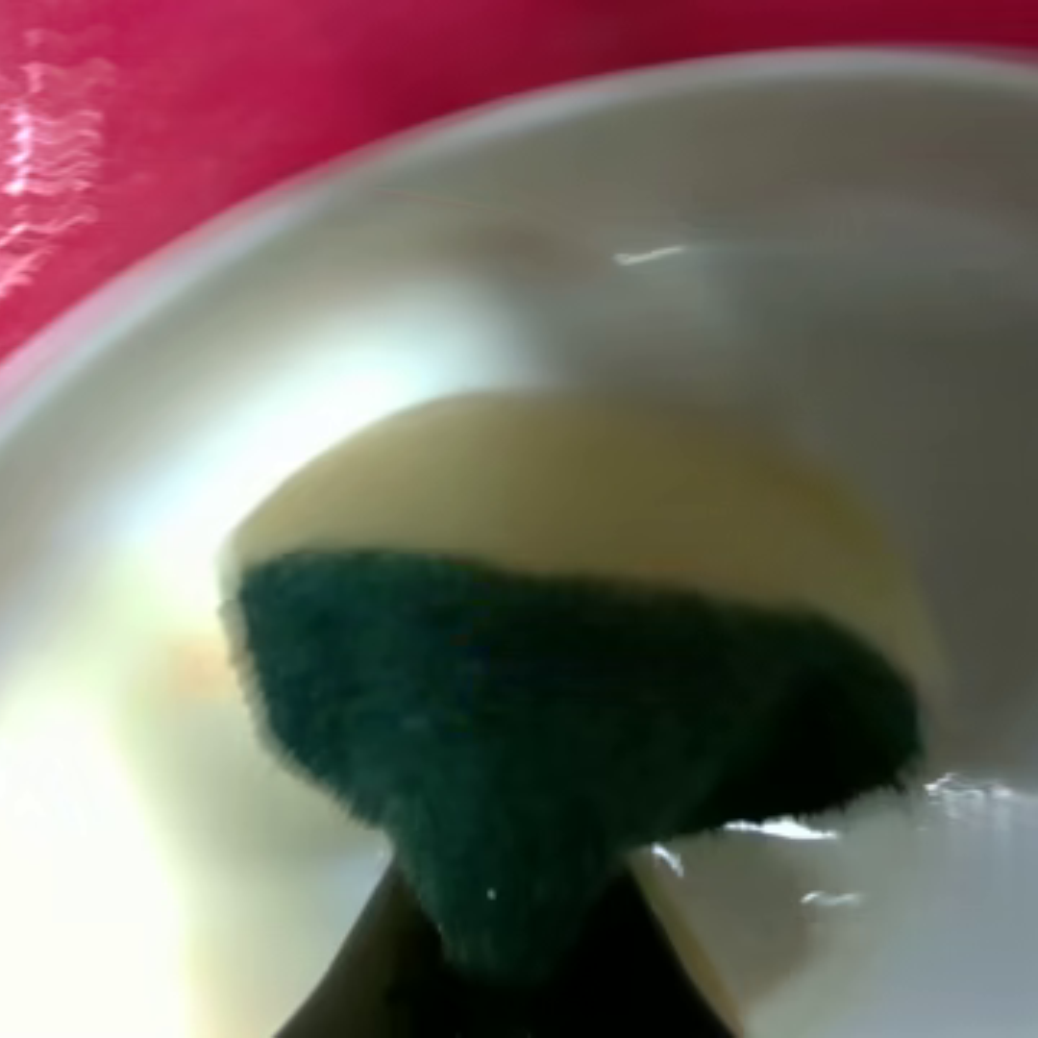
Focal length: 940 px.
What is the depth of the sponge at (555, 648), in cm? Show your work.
Actual size: about 5.9 cm
Endpoints: (319, 783), (841, 486)
Size in pixels = sqrt((841 - 319)^2 + (783 - 486)^2) = 601 px
Depth = focal length * actual size / size in pixels = 940 * 5.9 / 601 = 9.2 cm
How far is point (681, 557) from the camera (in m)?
0.091
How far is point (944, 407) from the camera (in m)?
0.092
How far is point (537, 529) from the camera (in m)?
0.088
